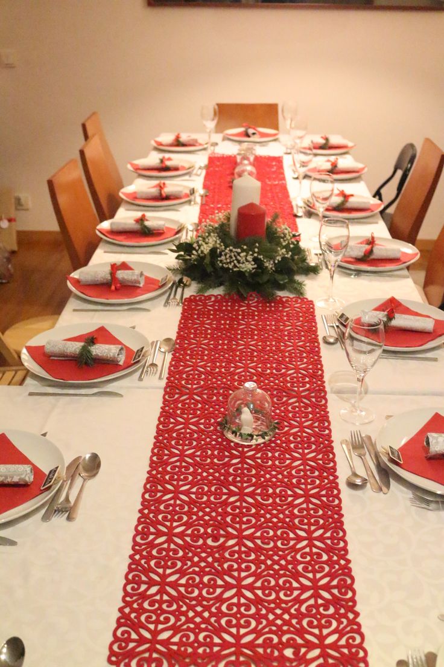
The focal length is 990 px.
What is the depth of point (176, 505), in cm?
178.8
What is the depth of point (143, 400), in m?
2.044
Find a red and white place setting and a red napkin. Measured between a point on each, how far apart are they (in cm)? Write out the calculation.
Red and white place setting: at (140, 229), depth ≈ 277.2 cm
Red napkin: at (71, 365), depth ≈ 210.1 cm
Gap in the image plane ≈ 36.8 cm
Depth gap = 277.2 - 210.1 = 67.1 cm
Total distance = √(gap in the image plane² + depth gap²) = √(36.8² + 67.1²) = 76.5 cm
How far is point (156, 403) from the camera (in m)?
2.035
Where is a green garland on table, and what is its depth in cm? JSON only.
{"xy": [244, 261], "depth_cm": 243.2}
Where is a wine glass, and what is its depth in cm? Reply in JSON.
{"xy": [362, 360], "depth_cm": 194.0}
